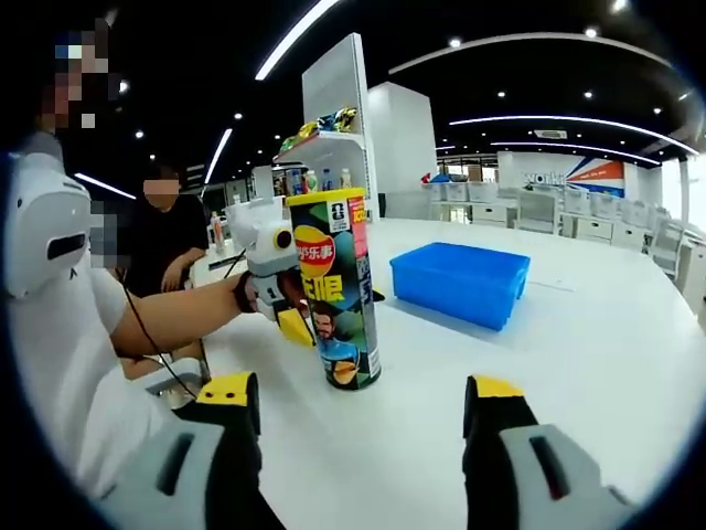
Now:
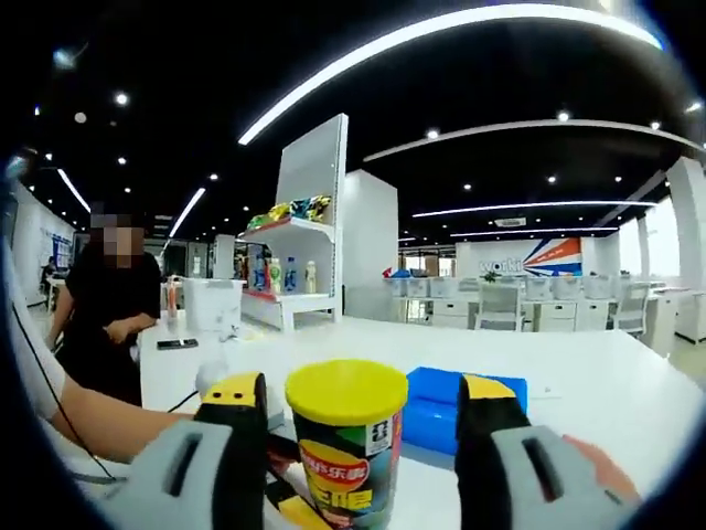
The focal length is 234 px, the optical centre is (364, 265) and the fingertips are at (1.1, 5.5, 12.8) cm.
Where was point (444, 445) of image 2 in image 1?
[446, 305]
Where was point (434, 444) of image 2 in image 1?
[437, 305]
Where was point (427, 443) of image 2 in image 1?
[431, 304]
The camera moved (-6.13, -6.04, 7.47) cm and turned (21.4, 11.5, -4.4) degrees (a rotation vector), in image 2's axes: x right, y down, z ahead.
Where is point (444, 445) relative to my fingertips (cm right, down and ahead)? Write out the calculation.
Same point in image 1: (446, 305)
Lens distortion: too large to triangulate
Depth ≈ 24.8 cm
Right of the camera ≈ 11.5 cm
Down from the camera ≈ 26.1 cm
From the fingertips = (right, down, depth) - fingertips = (11.5, 26.1, 24.8) - (1.1, 5.5, 12.8) = (10.4, 20.6, 12.0) cm
Would closing now pinch that exact spot? no
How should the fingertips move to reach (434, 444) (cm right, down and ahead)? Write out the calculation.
Same point in image 1: (437, 305)
Lens distortion: too large to triangulate
Depth ≈ 25.7 cm
Right of the camera ≈ 10.2 cm
Down from the camera ≈ 26.4 cm
From the fingertips = (right, down, depth) - fingertips = (10.2, 26.4, 25.7) - (1.1, 5.5, 12.8) = (9.1, 20.9, 12.9) cm
Would closing now pinch that exact spot? no
